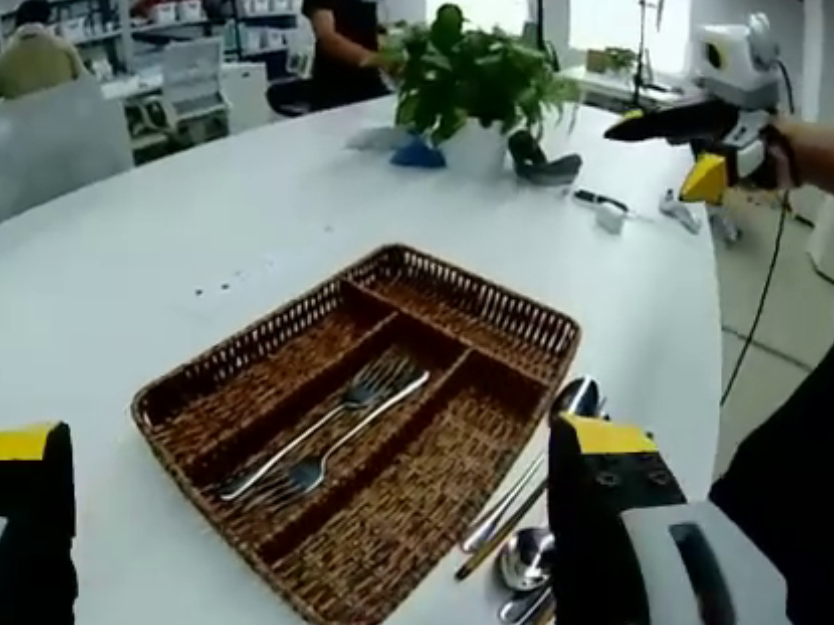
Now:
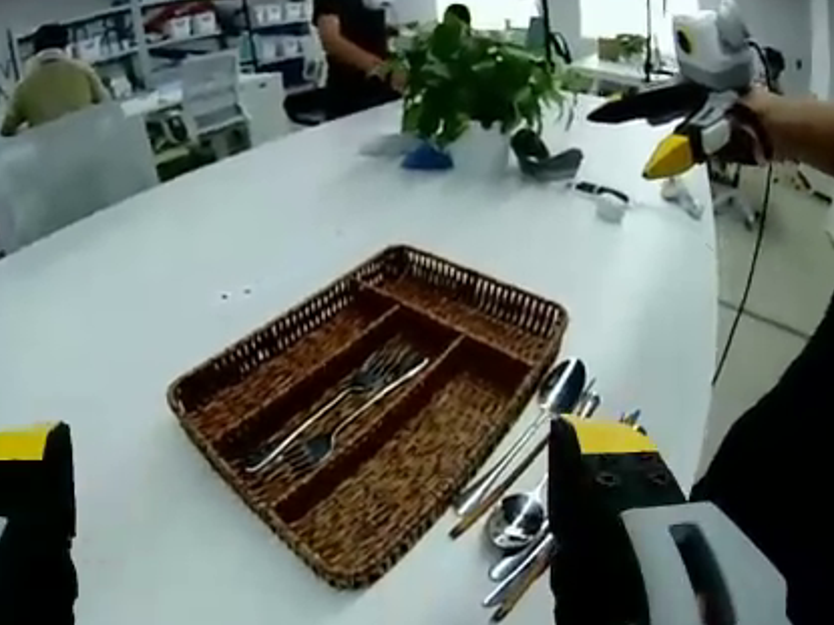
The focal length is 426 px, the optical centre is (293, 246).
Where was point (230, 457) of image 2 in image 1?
[203, 483]
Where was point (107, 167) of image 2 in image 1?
[82, 149]
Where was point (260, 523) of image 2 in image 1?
[241, 563]
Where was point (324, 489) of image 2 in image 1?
[314, 523]
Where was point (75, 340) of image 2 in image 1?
[34, 334]
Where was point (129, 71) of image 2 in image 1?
[111, 54]
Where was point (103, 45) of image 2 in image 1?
[87, 26]
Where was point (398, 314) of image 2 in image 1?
[396, 322]
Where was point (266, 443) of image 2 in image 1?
[244, 465]
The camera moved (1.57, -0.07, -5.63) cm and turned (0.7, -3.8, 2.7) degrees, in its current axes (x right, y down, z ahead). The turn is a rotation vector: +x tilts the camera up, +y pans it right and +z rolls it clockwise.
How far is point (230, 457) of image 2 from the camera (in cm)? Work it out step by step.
Match in image 1: (203, 483)
Lens distortion: too large to triangulate
Depth by eye ≈ 34.1 cm
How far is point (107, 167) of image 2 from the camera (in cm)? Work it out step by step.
Match in image 1: (82, 149)
Lens distortion: too large to triangulate
Depth by eye ≈ 104.1 cm
